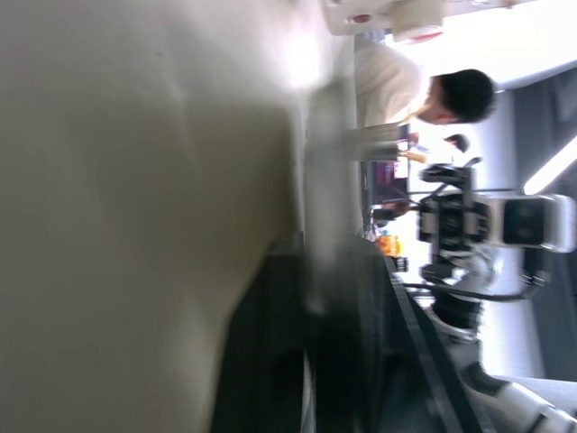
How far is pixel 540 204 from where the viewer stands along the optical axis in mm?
278

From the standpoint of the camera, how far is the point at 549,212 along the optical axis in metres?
0.272

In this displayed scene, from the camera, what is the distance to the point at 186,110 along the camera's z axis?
0.092 meters

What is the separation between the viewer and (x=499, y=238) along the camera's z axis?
290 millimetres

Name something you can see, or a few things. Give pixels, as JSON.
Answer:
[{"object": "person", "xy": [424, 90]}, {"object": "toaster oven", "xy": [387, 13]}]

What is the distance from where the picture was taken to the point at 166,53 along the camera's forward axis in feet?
0.282
